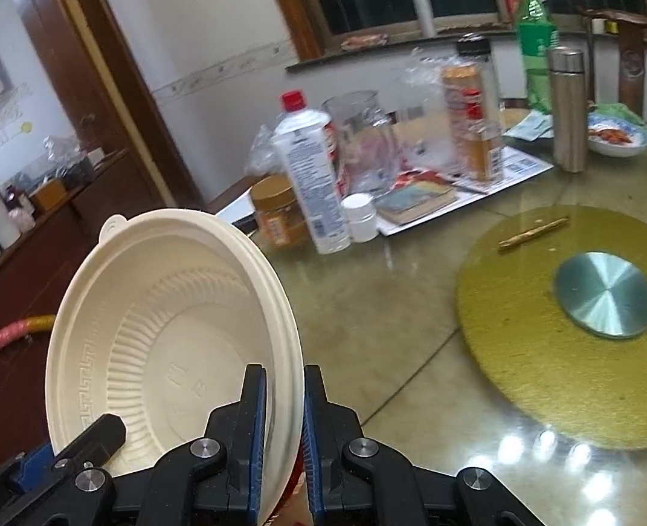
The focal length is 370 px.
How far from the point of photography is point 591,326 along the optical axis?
0.898 ft

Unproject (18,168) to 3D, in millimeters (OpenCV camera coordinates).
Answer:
(-1049, -360, 950)

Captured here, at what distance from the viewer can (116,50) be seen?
128.0cm

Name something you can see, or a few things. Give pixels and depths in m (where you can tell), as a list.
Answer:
- yellow turntable (592, 329): 0.271 m
- round glass table (405, 317)

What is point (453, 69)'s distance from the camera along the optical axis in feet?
1.495

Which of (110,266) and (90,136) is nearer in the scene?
(110,266)

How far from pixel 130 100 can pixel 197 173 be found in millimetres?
587

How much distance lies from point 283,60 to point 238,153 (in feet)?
1.791

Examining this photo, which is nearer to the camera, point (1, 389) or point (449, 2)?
point (1, 389)

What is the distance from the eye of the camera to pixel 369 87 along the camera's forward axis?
150.2 centimetres

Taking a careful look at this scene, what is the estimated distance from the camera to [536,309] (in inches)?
12.35

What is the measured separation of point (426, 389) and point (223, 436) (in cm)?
26.0

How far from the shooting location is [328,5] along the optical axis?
4.669 feet

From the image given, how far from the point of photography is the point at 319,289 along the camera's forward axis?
17.73 inches

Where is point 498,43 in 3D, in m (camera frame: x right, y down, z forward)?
(0.760, -0.924, 1.249)

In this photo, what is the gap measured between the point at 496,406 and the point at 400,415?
85 millimetres

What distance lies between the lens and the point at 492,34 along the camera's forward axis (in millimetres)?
1217

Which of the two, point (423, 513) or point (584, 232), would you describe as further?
point (584, 232)
